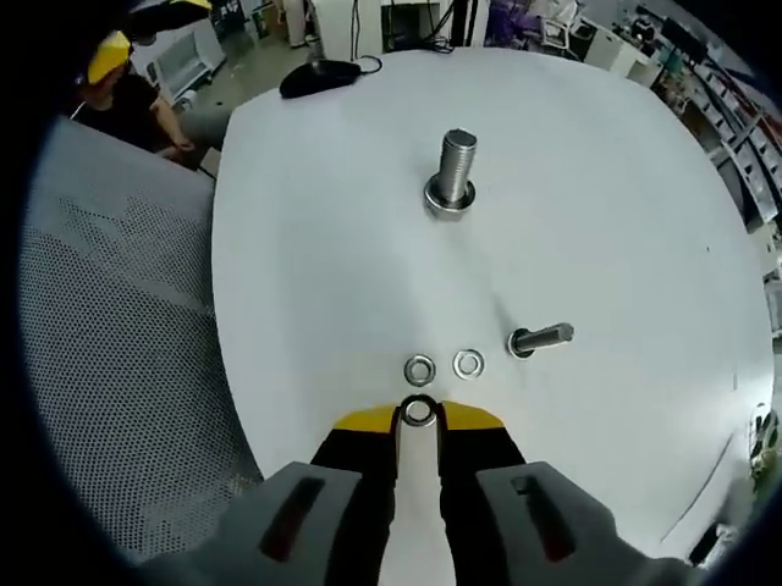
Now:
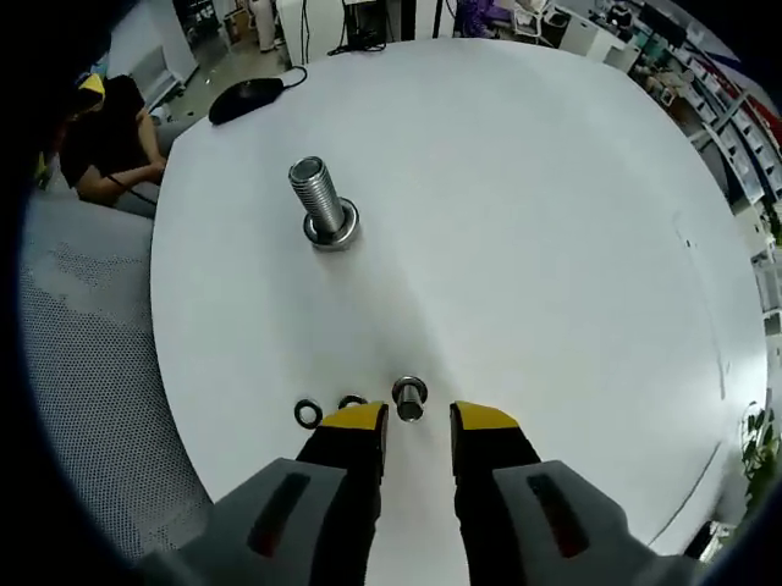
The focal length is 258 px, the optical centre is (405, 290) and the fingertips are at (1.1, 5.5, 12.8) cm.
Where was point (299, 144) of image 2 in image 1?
[378, 125]
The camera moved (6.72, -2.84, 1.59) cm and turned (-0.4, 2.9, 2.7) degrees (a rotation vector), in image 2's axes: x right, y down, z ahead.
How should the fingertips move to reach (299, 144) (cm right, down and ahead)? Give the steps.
Same point in image 1: (378, 125)
Lens distortion: too large to triangulate
Depth by eye ≈ 19.9 cm
Right of the camera ≈ -9.9 cm
Down from the camera ≈ -13.7 cm
Offset = (right, down, depth) − fingertips = (-9.9, -13.7, 19.9) − (1.1, 5.5, 12.8) = (-11.0, -19.2, 7.1) cm
If I closed now, would that point be between the fingertips? no
